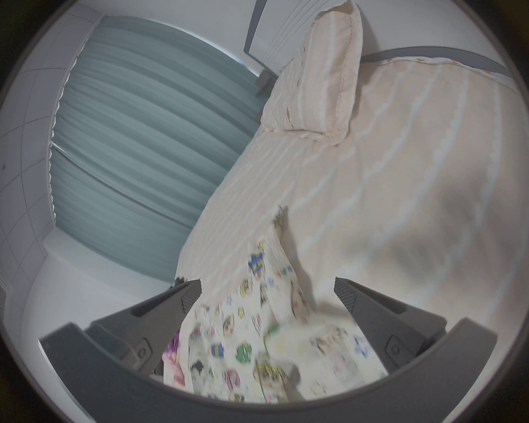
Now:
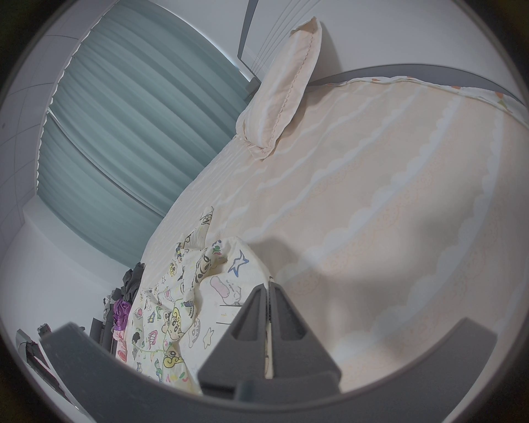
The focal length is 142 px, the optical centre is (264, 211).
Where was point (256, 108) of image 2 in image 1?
[311, 90]
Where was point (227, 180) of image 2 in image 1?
[291, 173]
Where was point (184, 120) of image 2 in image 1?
[199, 125]
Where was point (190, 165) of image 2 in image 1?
[212, 171]
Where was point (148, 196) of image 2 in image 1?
[172, 209]
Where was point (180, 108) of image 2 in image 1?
[191, 114]
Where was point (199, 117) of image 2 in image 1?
[213, 120]
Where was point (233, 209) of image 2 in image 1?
[332, 203]
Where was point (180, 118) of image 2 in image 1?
[194, 124]
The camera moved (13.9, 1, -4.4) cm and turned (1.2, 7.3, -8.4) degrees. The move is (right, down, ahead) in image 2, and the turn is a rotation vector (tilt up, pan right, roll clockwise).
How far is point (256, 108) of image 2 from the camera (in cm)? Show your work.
Match in image 1: (311, 90)
Lens distortion: too large to triangulate
Estimated depth ≈ 33.2 cm
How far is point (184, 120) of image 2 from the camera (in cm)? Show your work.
Match in image 1: (199, 125)
Lens distortion: too large to triangulate
Estimated depth ≈ 109.7 cm
